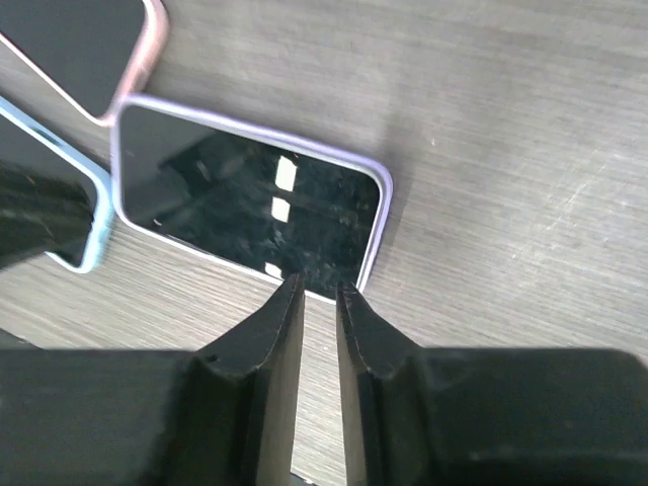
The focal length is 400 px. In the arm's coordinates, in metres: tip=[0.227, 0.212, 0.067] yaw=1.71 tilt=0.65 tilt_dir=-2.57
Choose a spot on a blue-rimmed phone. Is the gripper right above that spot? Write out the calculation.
Blue-rimmed phone: pixel (30, 147)
Going straight down, the gripper lands at: (348, 254)
Gap right in the picture ≈ -0.194 m
Gap up in the picture ≈ 0.046 m
Picture right, in the arm's axes = (cos(yaw), sin(yaw)) = (cos(1.71), sin(1.71)) = (-0.139, 0.990)
Picture up, in the arm's axes = (-sin(yaw), cos(yaw)) = (-0.990, -0.139)
Move = gap right × picture right + gap up × picture up = -0.194 × (-0.139, 0.990) + 0.046 × (-0.990, -0.139) = (-0.019, -0.198) m
Target = tip + move = (0.227, 0.212) + (-0.019, -0.198) = (0.208, 0.014) m
Distance to move = √((-0.019)² + (-0.198)²) = 0.199 m
Lined up (within 0.02 m)? 0.199 ≥ 0.02, so no
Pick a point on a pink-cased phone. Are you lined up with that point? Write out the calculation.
Pink-cased phone: pixel (152, 39)
Going straight down, the gripper lands at: (348, 254)
Gap right in the picture ≈ -0.099 m
Gap up in the picture ≈ 0.099 m
Picture right, in the arm's axes = (cos(yaw), sin(yaw)) = (cos(1.71), sin(1.71)) = (-0.139, 0.990)
Picture up, in the arm's axes = (-sin(yaw), cos(yaw)) = (-0.990, -0.139)
Move = gap right × picture right + gap up × picture up = -0.099 × (-0.139, 0.990) + 0.099 × (-0.990, -0.139) = (-0.084, -0.112) m
Target = tip + move = (0.227, 0.212) + (-0.084, -0.112) = (0.143, 0.100) m
Distance to move = √((-0.084)² + (-0.112)²) = 0.140 m
Lined up (within 0.02 m)? 0.140 ≥ 0.02, so no
